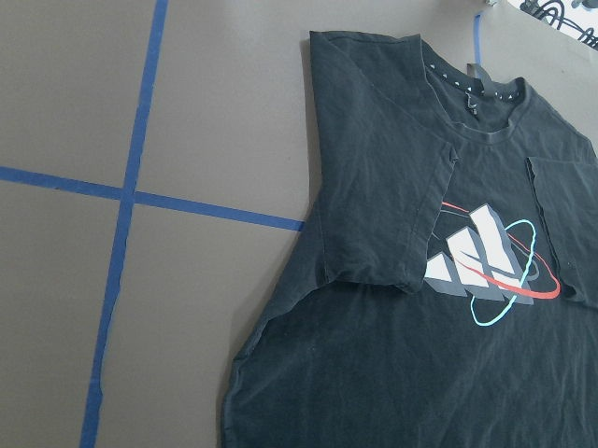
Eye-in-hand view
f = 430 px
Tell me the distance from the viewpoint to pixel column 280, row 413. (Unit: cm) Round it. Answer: approximately 34 cm
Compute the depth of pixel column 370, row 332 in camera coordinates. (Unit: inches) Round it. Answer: approximately 16 in
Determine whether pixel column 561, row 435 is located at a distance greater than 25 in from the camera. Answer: no
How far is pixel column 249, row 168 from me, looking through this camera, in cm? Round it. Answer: approximately 39 cm
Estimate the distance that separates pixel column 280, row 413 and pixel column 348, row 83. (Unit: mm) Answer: approximately 327 mm
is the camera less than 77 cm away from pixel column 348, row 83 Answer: yes
